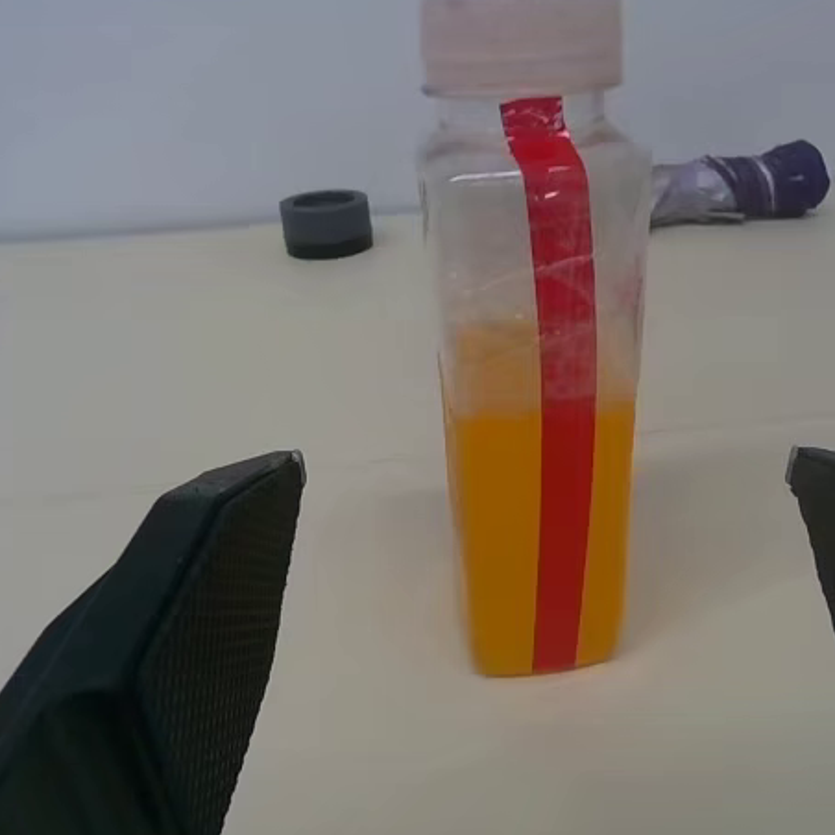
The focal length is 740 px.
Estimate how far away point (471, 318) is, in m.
0.145
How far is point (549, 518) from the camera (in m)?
0.167
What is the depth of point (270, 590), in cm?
8.9
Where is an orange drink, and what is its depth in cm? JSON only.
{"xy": [532, 540], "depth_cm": 17.0}
